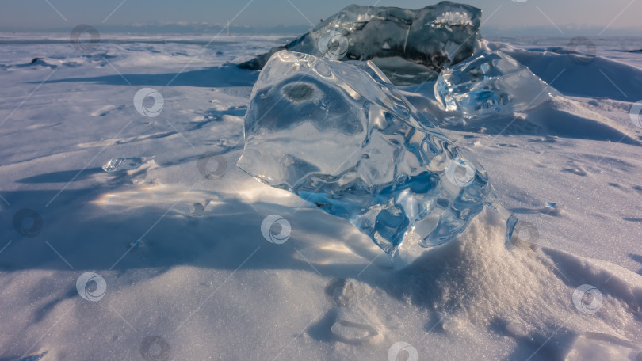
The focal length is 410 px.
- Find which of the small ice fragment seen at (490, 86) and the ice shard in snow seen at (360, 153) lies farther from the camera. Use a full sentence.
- Of the small ice fragment seen at (490, 86) and the ice shard in snow seen at (360, 153), the camera is farther from the small ice fragment.
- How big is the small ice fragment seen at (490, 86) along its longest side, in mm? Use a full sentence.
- From one end to the other, the small ice fragment seen at (490, 86) is roughly 529 mm.
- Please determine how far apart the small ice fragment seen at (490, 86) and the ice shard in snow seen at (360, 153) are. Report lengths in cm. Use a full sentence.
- In the real scene, the small ice fragment seen at (490, 86) and the ice shard in snow seen at (360, 153) are separated by 121.9 cm, point to point.
